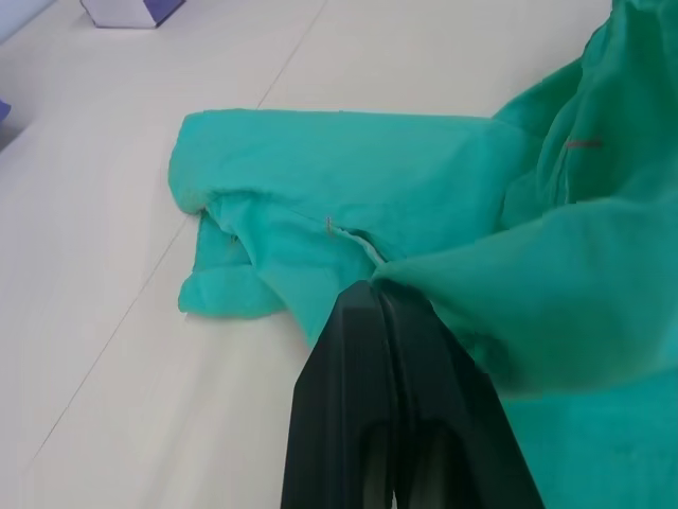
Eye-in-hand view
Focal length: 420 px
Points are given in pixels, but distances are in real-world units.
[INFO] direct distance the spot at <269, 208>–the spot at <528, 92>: 147 mm
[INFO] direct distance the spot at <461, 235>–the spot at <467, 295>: 101 mm
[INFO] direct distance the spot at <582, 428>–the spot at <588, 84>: 141 mm
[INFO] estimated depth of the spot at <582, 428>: 119 mm
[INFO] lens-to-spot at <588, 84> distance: 177 mm
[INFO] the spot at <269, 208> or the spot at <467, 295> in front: the spot at <467, 295>
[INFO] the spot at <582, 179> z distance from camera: 163 mm
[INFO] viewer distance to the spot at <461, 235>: 174 mm
